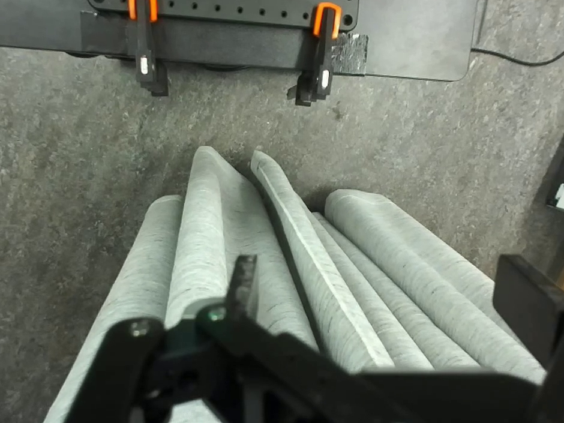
The black perforated table near column 234, row 41 appears at a camera distance of 51.4 cm.
The surface at column 438, row 379 appears at a camera distance of 9.4 cm.
Comparing how far the surface at column 332, row 122 and the surface at column 339, row 25 are from the camera, the nearer is the surface at column 339, row 25.
Checking the surface at column 203, row 34 against the surface at column 378, row 93, the farther from the camera turns out to be the surface at column 378, row 93.
